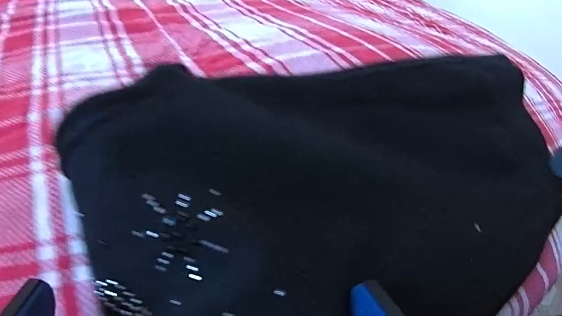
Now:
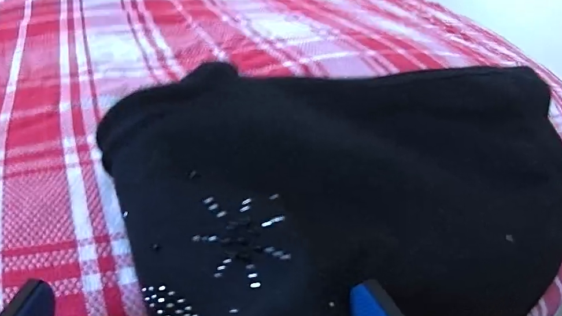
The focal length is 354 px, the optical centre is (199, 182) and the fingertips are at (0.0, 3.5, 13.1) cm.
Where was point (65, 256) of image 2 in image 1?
[27, 256]
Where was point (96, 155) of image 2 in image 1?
[58, 161]
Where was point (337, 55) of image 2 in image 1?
[303, 54]
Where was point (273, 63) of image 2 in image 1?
[238, 65]
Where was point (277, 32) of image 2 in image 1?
[246, 34]
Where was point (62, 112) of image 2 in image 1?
[31, 122]
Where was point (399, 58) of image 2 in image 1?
[367, 53]
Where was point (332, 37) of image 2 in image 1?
[300, 36]
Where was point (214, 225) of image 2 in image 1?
[153, 220]
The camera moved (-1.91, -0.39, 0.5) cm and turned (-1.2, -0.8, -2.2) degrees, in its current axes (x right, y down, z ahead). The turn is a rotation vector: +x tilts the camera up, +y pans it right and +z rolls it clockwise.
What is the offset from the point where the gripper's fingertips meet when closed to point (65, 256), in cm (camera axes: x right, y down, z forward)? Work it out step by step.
Match in image 1: (27, 256)
Lens distortion: too large to triangulate
Estimated depth ~ 13.8 cm
Right of the camera ~ -5.6 cm
Down from the camera ~ 3.1 cm
Offset = (right, down, depth) - fingertips = (-5.6, 3.1, 13.8) - (0.0, 3.5, 13.1) = (-5.6, -0.4, 0.7) cm
Would closing now pinch that exact spot? no
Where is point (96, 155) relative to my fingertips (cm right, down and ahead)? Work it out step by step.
Match in image 1: (58, 161)
Lens distortion: too large to triangulate
Estimated depth ~ 18.1 cm
Right of the camera = (x - centre x) * depth / focal length = (96 - 199) * 18.1 / 354 = -5.3 cm
Down from the camera = (y - centre y) * depth / focal length = (155 - 182) * 18.1 / 354 = -1.4 cm
Offset = (right, down, depth) - fingertips = (-5.3, -1.4, 18.1) - (0.0, 3.5, 13.1) = (-5.3, -4.9, 5.0) cm
Would closing now pinch that exact spot? no
